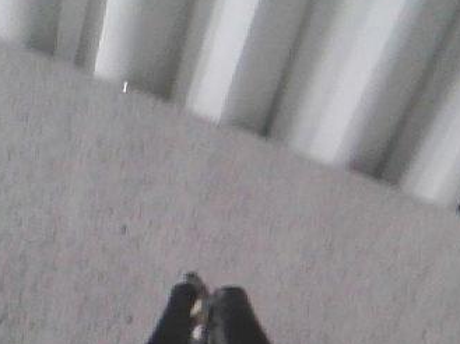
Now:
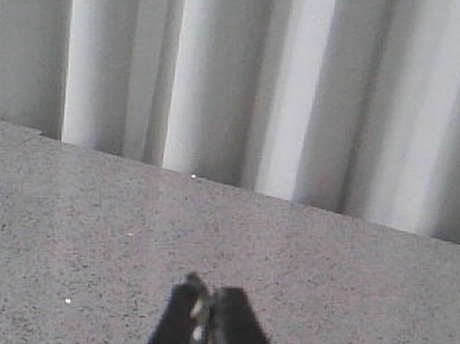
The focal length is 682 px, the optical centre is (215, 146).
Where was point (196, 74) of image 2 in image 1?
out of view
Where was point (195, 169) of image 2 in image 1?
[128, 75]
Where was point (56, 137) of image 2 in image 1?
out of view
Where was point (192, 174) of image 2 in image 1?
[124, 82]
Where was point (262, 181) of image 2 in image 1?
[194, 92]
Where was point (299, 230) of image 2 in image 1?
[223, 154]
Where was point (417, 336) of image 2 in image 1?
[314, 274]
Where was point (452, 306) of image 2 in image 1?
[351, 244]
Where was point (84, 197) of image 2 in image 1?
[11, 106]
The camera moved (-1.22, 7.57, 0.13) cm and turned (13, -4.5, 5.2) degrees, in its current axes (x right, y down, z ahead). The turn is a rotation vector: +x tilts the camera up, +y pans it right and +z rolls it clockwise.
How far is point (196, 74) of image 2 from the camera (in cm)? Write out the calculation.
Match in image 1: out of view, so can't triangulate
Estimated depth: about 69.8 cm
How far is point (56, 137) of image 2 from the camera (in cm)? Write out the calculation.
Match in image 1: out of view, so can't triangulate
Estimated depth: about 79.1 cm
